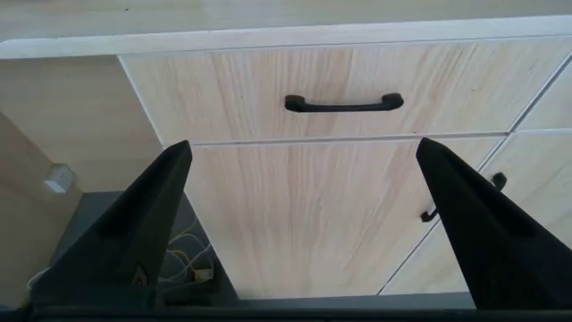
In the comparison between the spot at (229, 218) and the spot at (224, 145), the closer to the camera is the spot at (224, 145).
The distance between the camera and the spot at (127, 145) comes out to 1133 millimetres.
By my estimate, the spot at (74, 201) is 1306 millimetres from the camera.
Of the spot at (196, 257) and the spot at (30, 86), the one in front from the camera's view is the spot at (30, 86).
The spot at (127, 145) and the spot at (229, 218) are 761 millimetres apart.
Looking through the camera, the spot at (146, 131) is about 1078 millimetres away.
